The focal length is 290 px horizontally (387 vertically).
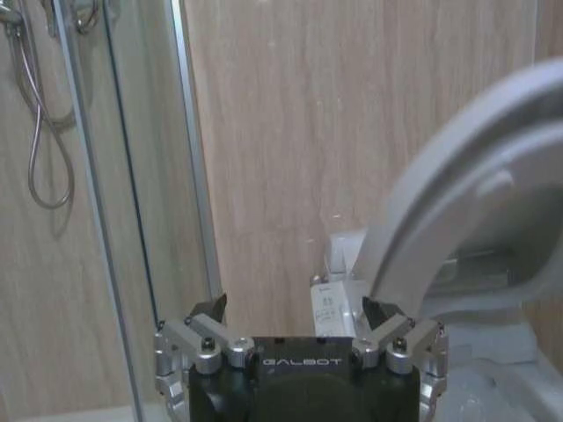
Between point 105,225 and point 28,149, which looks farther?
point 28,149

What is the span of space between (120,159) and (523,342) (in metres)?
0.856

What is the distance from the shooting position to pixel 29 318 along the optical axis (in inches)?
37.81

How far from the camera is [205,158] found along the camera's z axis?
0.946m

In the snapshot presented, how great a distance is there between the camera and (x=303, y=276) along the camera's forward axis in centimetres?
95.8

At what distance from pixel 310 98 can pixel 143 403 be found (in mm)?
738

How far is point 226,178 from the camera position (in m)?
0.947

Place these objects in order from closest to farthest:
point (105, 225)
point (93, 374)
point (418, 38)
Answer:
1. point (105, 225)
2. point (418, 38)
3. point (93, 374)

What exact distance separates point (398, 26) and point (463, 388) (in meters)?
0.744

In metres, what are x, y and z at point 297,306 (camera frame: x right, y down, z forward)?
(0.052, 0.232, 0.964)

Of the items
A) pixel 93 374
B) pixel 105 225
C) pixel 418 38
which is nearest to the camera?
pixel 105 225

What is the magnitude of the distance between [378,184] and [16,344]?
4.176 ft

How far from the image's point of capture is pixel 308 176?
0.935 m

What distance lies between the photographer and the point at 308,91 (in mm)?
902

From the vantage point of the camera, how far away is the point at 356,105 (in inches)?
35.26

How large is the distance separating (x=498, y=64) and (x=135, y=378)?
3.599 feet

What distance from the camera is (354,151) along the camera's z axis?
0.915 m

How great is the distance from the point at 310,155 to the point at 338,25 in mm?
305

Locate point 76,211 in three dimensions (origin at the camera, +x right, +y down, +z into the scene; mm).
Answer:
(-659, -7, 919)

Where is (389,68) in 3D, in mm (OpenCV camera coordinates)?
(327, -335, 870)

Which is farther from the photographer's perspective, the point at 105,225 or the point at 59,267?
the point at 59,267

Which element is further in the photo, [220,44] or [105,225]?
[220,44]

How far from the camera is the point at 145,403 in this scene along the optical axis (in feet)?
1.690
